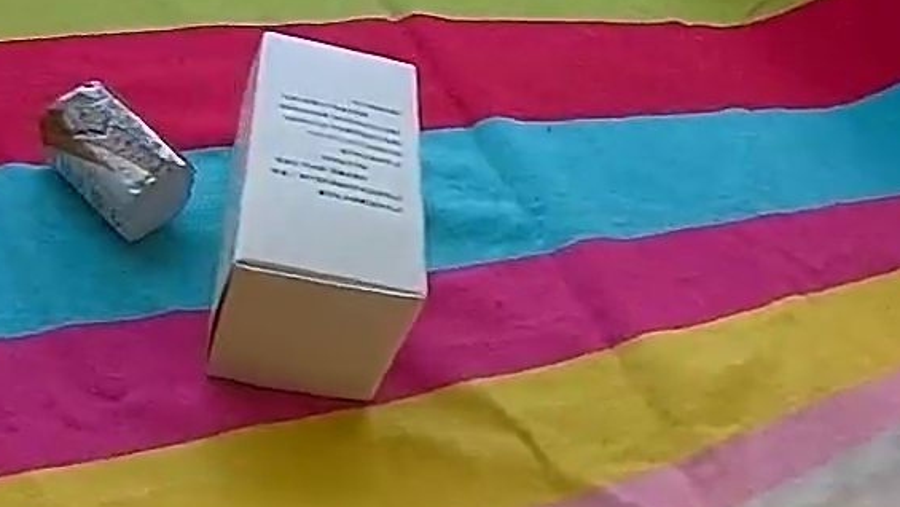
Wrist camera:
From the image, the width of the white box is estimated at 2.1 inches.
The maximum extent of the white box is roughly 4.1 inches.
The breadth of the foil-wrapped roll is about 1.2 inches.
